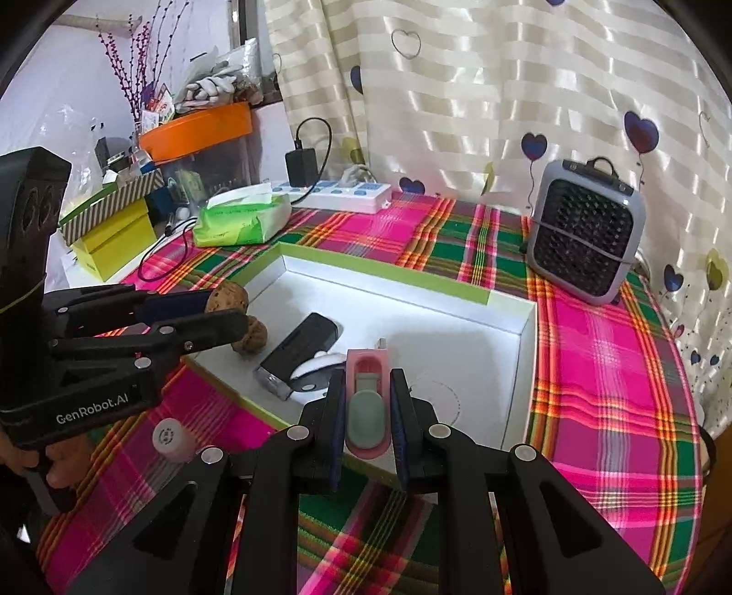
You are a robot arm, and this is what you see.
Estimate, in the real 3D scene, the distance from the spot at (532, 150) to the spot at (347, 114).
303 mm
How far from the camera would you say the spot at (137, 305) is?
124 mm
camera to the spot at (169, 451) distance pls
126 mm
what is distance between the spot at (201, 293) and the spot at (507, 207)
444 mm
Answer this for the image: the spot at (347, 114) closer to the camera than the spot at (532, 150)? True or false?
false
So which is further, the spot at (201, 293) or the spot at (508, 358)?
the spot at (508, 358)
